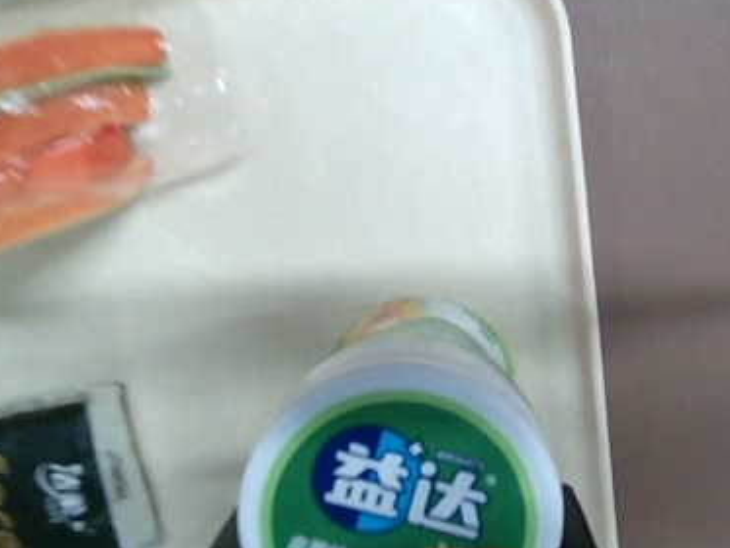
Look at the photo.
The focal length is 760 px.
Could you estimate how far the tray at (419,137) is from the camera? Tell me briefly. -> 23.7 centimeters.
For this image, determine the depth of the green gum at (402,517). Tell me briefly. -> About 12.5 centimeters from the camera.
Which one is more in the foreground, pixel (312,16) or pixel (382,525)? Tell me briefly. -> The closer one is pixel (382,525).
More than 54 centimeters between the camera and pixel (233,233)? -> No.
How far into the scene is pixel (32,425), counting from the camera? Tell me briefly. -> That's 23.4 centimeters.
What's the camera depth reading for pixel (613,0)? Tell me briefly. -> About 22.5 centimeters from the camera.
